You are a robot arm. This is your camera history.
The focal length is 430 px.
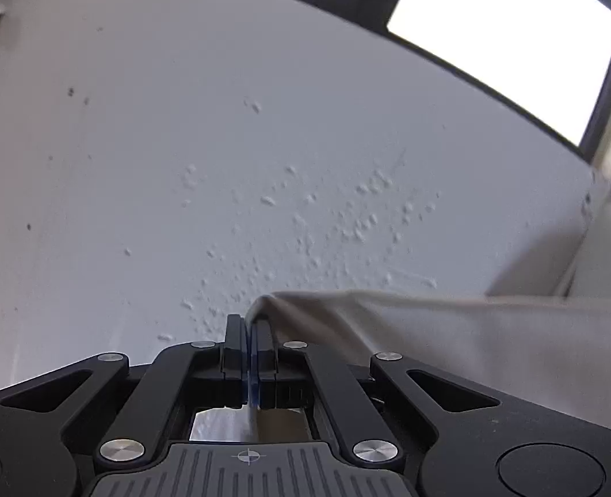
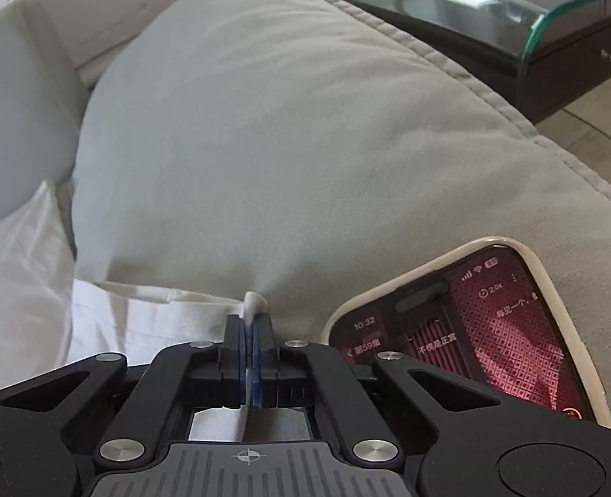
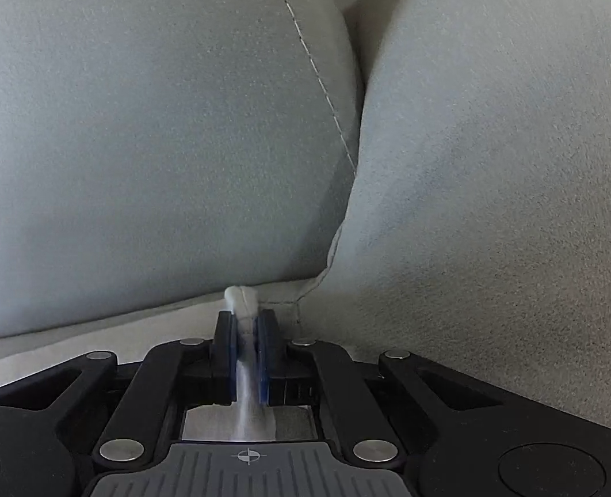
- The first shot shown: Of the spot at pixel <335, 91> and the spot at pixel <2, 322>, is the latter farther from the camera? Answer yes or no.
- yes
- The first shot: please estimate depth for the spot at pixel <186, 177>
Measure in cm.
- roughly 90.1 centimetres
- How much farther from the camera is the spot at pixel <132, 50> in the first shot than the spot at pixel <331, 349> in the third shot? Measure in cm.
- 75.6 centimetres
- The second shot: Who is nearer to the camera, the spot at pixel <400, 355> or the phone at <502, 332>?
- the spot at pixel <400, 355>
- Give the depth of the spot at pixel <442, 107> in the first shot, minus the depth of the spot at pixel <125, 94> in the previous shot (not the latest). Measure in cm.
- 42.5 centimetres
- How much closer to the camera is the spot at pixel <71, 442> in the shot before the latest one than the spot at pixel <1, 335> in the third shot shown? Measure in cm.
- 13.5 centimetres
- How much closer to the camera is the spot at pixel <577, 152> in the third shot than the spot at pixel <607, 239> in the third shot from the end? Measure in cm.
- 55.6 centimetres
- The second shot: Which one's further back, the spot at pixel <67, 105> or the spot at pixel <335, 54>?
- the spot at pixel <67, 105>
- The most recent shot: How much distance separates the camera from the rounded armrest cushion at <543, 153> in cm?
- roughly 8.1 centimetres
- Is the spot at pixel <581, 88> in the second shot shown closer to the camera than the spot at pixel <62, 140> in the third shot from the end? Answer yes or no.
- yes
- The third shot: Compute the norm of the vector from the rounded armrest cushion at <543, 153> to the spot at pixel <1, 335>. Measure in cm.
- roughly 25.9 centimetres
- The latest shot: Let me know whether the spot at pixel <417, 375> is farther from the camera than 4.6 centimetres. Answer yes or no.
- yes
